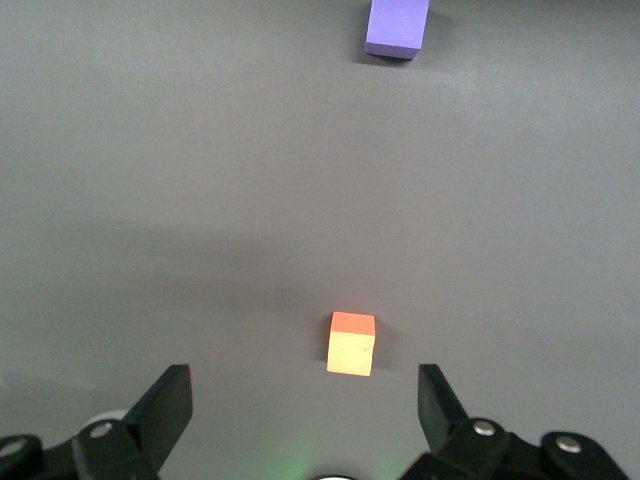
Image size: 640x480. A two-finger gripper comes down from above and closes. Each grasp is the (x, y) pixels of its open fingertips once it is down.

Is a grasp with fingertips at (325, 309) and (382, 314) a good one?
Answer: No

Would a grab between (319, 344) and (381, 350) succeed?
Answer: Yes

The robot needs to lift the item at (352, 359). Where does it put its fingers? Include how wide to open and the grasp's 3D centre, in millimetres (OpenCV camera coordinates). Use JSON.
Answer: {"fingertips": [[322, 339], [378, 345]], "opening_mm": 79, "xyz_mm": [40, 143, 548]}

